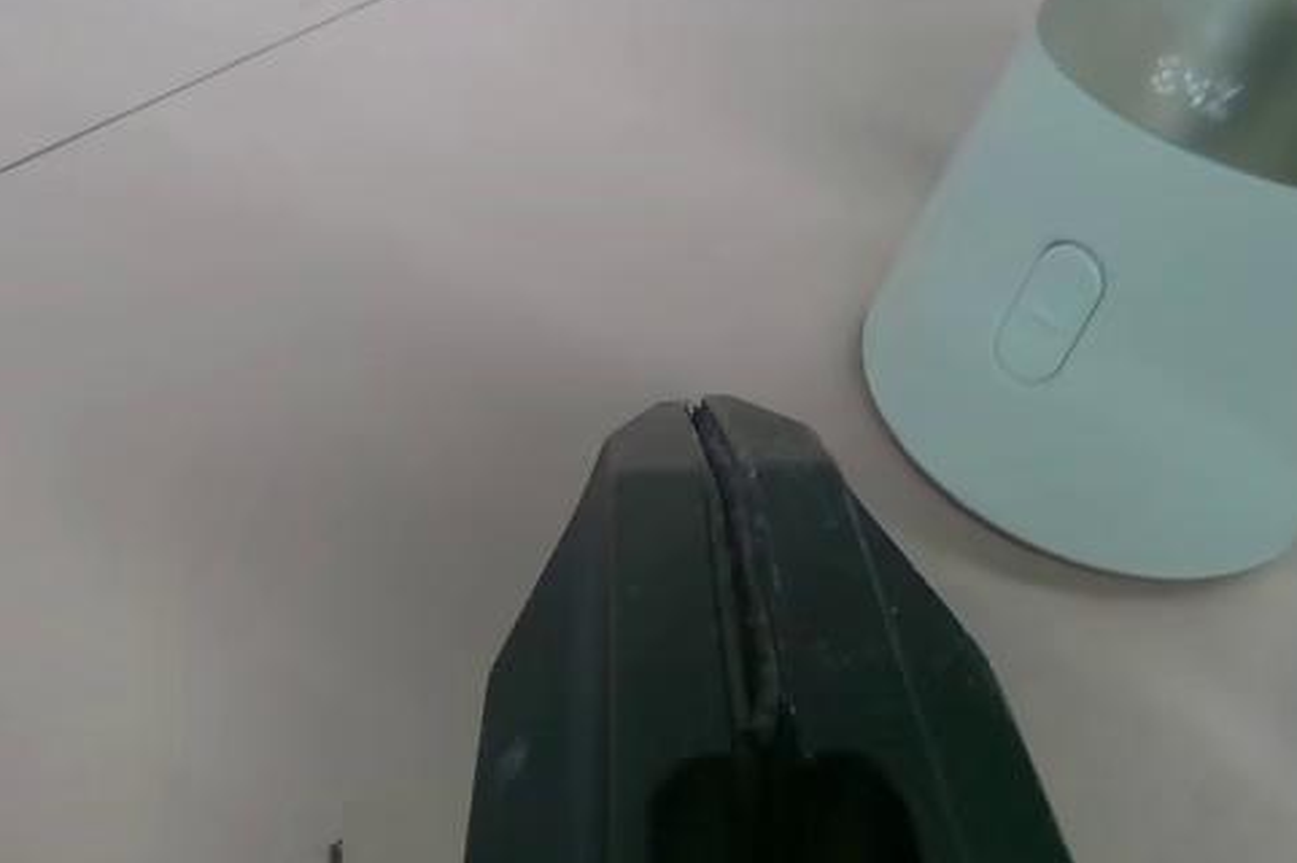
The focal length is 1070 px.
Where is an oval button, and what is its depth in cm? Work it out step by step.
Position in the image: (1050, 311)
Edge pixels: (1013, 376), (1086, 250)
Apparent span = √((1086 − 1013)² + (376 − 250)²) = 146 px
Physical span ≈ 2.2 cm
Depth = focal length × physical span / apparent span = 1070 × 2.2 / 146 = 16.1 cm
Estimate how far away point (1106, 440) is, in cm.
15.5
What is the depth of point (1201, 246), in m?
0.138
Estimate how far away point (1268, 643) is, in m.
0.158
